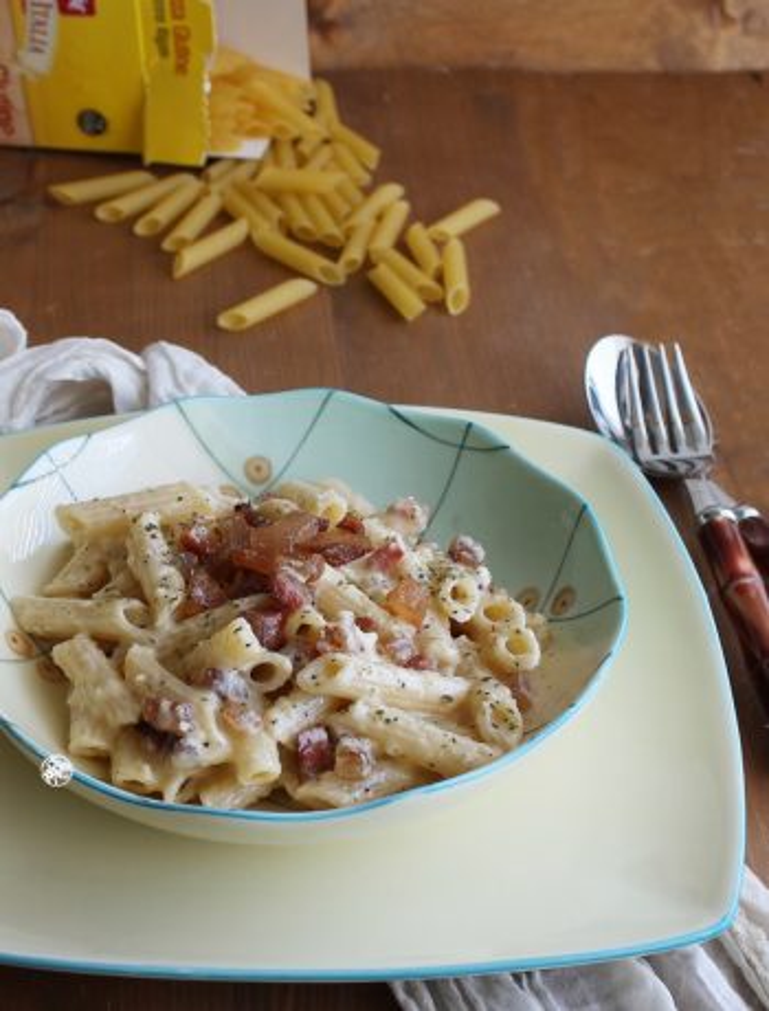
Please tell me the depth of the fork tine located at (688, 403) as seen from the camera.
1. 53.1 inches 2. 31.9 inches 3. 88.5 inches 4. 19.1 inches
2.
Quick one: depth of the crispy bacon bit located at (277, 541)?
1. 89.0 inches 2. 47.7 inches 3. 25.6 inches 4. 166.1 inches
3.
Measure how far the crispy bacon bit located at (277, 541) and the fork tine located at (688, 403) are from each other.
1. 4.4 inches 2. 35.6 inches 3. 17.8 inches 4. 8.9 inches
4.
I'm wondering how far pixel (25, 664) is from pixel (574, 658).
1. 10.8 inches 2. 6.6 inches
2.
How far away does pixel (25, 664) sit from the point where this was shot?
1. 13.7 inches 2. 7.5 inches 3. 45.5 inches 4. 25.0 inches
4.
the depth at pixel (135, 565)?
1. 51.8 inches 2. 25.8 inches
2.
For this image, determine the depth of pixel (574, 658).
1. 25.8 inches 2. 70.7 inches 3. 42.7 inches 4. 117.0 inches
1.
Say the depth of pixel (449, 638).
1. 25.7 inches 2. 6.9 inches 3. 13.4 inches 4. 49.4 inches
1.
